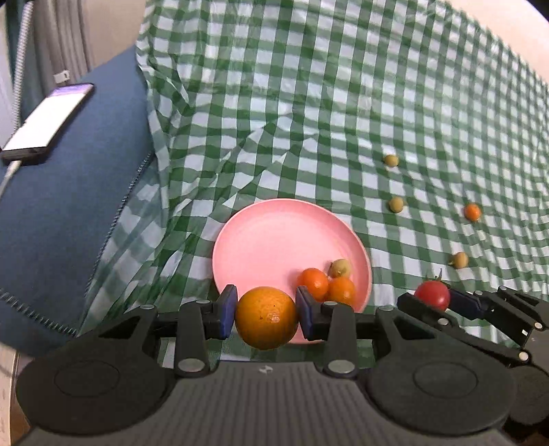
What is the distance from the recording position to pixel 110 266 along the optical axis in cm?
25.0

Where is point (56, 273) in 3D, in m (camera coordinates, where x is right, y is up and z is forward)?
(-0.196, -0.042, 0.174)

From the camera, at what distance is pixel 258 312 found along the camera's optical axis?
0.387 feet

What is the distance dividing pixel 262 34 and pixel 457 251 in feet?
1.964

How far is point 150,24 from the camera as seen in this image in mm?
350

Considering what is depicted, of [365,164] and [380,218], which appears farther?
[365,164]

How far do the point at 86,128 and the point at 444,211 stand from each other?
621 mm

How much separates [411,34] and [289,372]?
0.731 meters

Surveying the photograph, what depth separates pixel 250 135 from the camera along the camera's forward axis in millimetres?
456

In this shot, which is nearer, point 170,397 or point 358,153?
point 170,397

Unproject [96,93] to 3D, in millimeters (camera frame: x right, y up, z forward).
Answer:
(-237, 187, 257)

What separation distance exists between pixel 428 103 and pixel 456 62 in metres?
0.179

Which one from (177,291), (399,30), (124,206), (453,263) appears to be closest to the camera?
(177,291)

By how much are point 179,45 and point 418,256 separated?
0.603 metres

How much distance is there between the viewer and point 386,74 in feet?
1.596

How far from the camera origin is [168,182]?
34.7 centimetres

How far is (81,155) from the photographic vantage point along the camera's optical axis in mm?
217

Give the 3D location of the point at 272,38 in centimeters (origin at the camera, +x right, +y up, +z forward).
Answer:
(1.0, 42.1, 45.0)

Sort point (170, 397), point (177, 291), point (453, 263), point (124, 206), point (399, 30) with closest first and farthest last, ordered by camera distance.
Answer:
point (170, 397) → point (177, 291) → point (124, 206) → point (453, 263) → point (399, 30)

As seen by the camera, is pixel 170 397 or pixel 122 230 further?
pixel 122 230

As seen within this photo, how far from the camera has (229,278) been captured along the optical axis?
0.958 feet

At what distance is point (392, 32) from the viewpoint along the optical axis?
427 mm

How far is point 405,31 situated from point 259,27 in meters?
0.363
